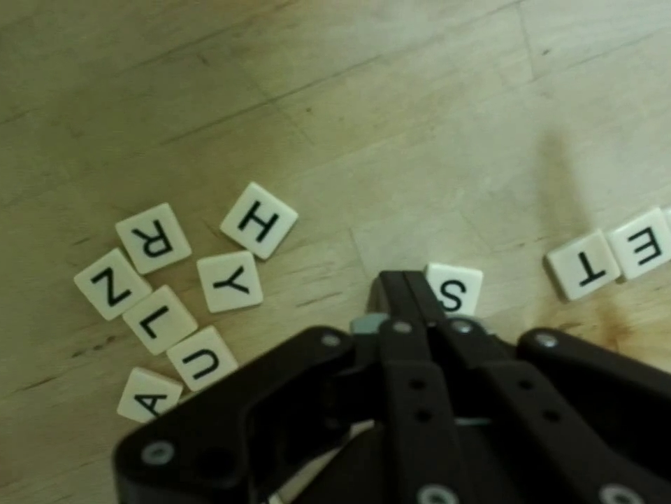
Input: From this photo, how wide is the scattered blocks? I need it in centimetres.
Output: 1.9cm
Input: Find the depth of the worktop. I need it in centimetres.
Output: 15.8cm
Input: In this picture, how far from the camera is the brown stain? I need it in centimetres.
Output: 18.0cm
